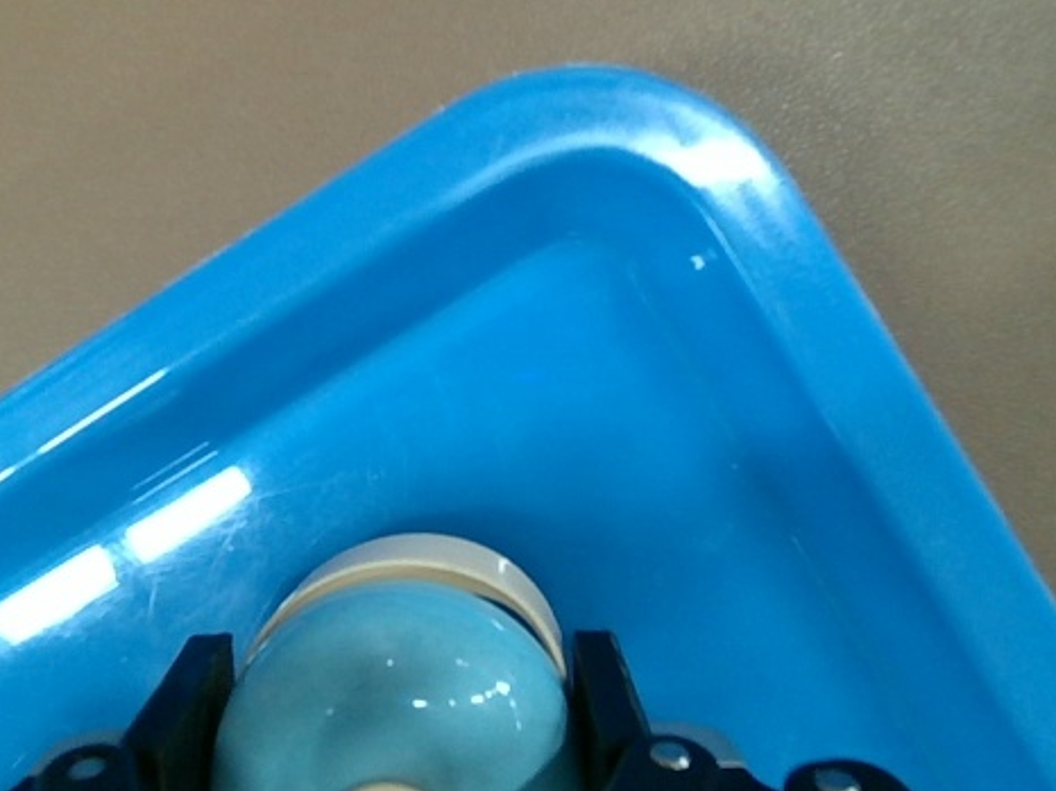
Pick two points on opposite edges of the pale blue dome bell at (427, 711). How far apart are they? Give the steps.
Real span ≈ 5.3 cm
Opposite edges: (225, 711), (567, 711)
Apparent span = 567 − 225 = 342 px
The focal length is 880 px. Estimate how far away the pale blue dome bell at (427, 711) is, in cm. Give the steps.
Distance from the camera = focal length × real span ÷ apparent span = 880 × 5.3 ÷ 342 = 13.6 cm
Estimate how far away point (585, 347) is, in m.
0.163
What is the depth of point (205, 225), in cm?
17.4
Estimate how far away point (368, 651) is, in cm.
13.2
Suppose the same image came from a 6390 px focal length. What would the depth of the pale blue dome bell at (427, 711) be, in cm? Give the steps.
Distance from the camera = focal length × real span ÷ apparent span = 6390 × 5.3 ÷ 342 = 99.0 cm
